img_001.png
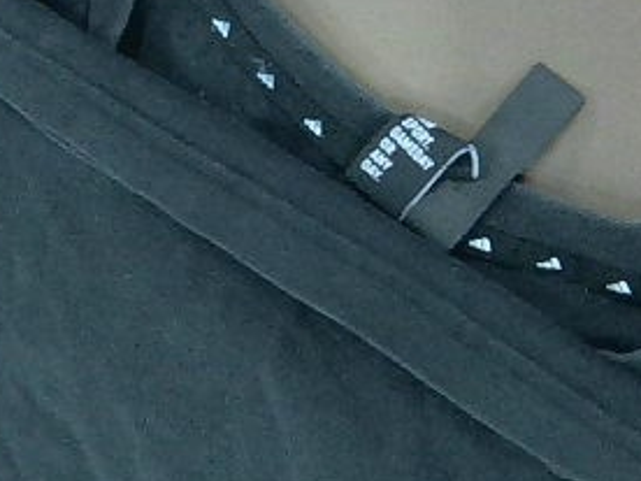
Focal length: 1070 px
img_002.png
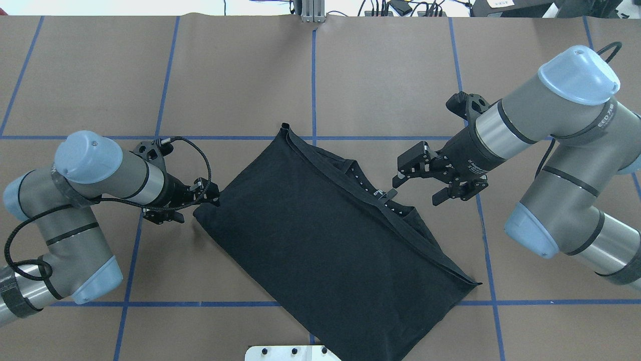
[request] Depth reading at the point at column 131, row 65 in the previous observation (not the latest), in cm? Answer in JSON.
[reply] {"estimate_cm": 32.2}
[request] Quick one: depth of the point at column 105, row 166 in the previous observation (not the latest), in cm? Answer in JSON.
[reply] {"estimate_cm": 33.0}
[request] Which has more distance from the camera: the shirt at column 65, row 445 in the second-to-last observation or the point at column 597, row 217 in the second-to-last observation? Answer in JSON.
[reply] {"estimate": "shirt at column 65, row 445 in the second-to-last observation"}
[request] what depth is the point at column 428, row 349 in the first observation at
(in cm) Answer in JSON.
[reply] {"estimate_cm": 30.5}
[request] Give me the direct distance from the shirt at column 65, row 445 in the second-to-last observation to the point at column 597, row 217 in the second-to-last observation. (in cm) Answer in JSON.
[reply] {"estimate_cm": 20.3}
